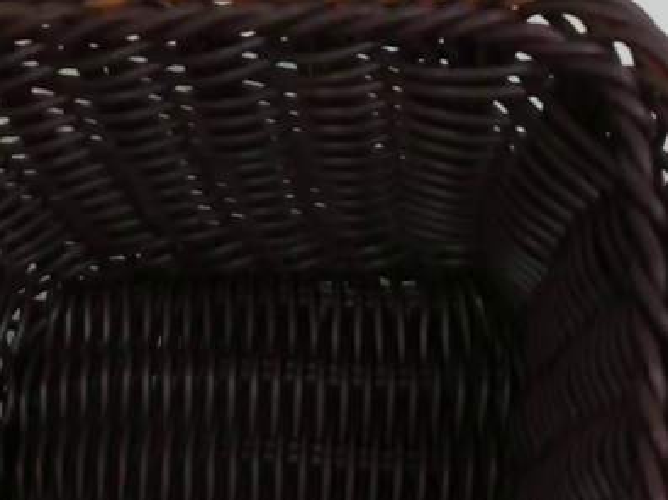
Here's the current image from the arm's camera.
Compute the depth of the surface at 39,495 in camera coordinates.
30.1 cm
Compute the depth of the surface at 161,316 in camera coordinates.
31.2 cm
If I'm looking through this camera, how far away is the surface at 316,319?
30.6 cm
Give me the depth of the surface at 4,307.
30.7 cm
Depth to the surface at 4,436, please.
30.5 cm
If I'm looking through this camera, how far away is the surface at 336,490?
29.2 cm
What's the distance between the surface at 4,307 and the surface at 394,287?
11.6 cm
what depth is the surface at 394,287 at
30.6 cm
